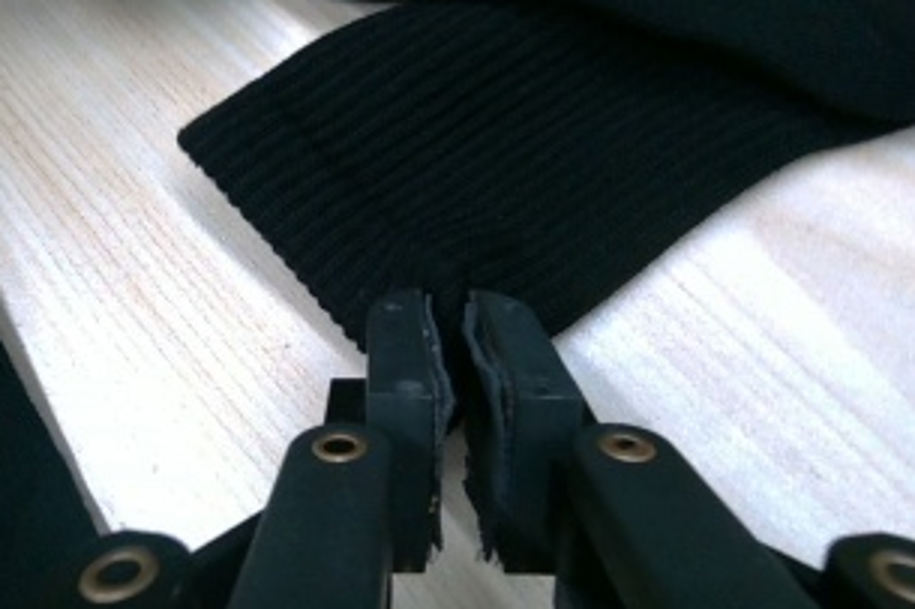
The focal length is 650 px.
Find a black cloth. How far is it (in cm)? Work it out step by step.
Location: (502, 136)
Edge pixels: (184, 144), (841, 144)
Size in pixels = 841 - 184 = 657 px
True size ≈ 10.9 cm
Distance = focal length × true size / size in pixels = 650 × 10.9 / 657 = 10.8 cm
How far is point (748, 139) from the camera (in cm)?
10.6
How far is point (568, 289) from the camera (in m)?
0.10
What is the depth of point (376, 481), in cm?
6.2
